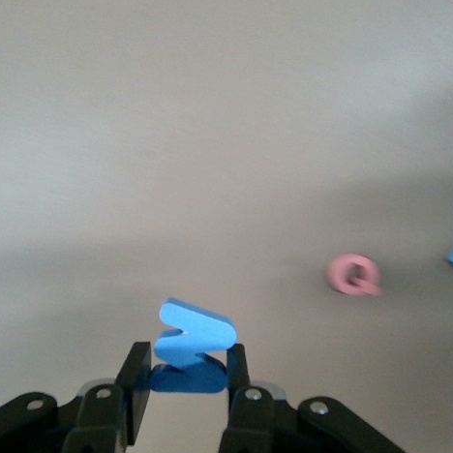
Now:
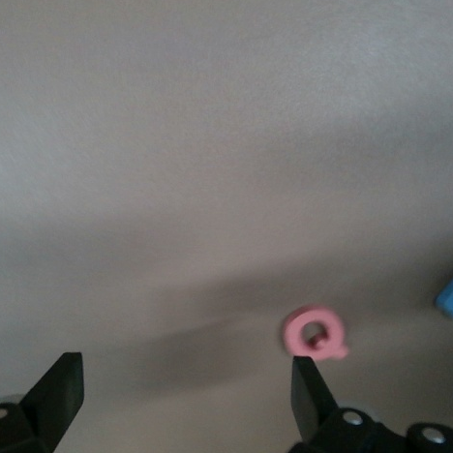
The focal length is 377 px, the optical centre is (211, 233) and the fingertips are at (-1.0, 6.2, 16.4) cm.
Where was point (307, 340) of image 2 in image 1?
[349, 279]
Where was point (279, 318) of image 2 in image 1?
[326, 261]
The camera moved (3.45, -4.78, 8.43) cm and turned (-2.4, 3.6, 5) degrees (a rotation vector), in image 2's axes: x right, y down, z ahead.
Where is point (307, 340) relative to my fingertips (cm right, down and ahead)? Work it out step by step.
Same point in image 1: (349, 279)
Lens distortion: small
Without the rotation = (349, 279) rotated by (2.4, -3.6, -5) degrees = (325, 251)
Parallax in y = 251 − 340 = -89 px
Pixels from centre = 251 − 233 = 18 px
Depth = (focal length × move down − pixels from centre × move ahead) / parallax = (377 × (-4.78) − 18 × 8.43) / (-89) = (-1802.06 − 151.74) / (-89) = -1953.8 / (-89) = 22.0 cm
Right of the camera = (x − centre x) × depth / focal length = (307 − 211) × 22.0 / 377 = 5.6 cm
Down from the camera = (y − centre y) × depth / focal length = (340 − 233) × 22.0 / 377 = 6.2 cm
Offset = (right, down, depth) − fingertips = (5.6, 6.2, 22.0) − (-1.0, 6.2, 16.4) = (6.6, 0.0, 5.6) cm
Is that point where the fingertips would close? no
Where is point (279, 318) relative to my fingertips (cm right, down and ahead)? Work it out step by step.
Same point in image 1: (326, 261)
Lens distortion: small
Without the rotation = (326, 261) rotated by (2.4, -3.6, -5) degrees = (302, 236)
Parallax in y = 236 − 318 = -82 px
Pixels from centre = 236 − 233 = 3 px
Depth = (focal length × move down − pixels from centre × move ahead) / parallax = (377 × (-4.78) − 3 × 8.43) / (-82) = (-1802.06 − 25.29) / (-82) = -1827.35 / (-82) = 22.3 cm
Right of the camera = (x − centre x) × depth / focal length = (279 − 211) × 22.3 / 377 = 4.0 cm
Down from the camera = (y − centre y) × depth / focal length = (318 − 233) × 22.3 / 377 = 5.0 cm
Offset = (right, down, depth) − fingertips = (4.0, 5.0, 22.3) − (-1.0, 6.2, 16.4) = (5.0, -1.2, 5.9) cm
Is that point where the fingertips would close? no
